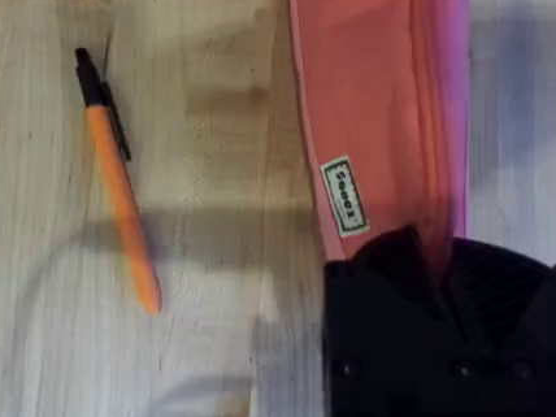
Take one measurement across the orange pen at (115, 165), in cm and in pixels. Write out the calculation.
Physical size ≈ 14.6 cm
Edge pixels: (83, 48), (157, 312)
Size in the image = √((157 - 83)² + (312 - 48)²) = 274 px
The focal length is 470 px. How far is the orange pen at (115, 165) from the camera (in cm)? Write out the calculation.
Depth = focal length · physical size / size in the image = 470 · 14.6 / 274 = 25.0 cm
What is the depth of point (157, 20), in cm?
26.7
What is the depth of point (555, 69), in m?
0.29
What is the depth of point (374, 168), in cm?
20.4
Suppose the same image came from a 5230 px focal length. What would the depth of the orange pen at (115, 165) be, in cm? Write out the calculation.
Depth = focal length · physical size / size in the image = 5230 · 14.6 / 274 = 278.7 cm
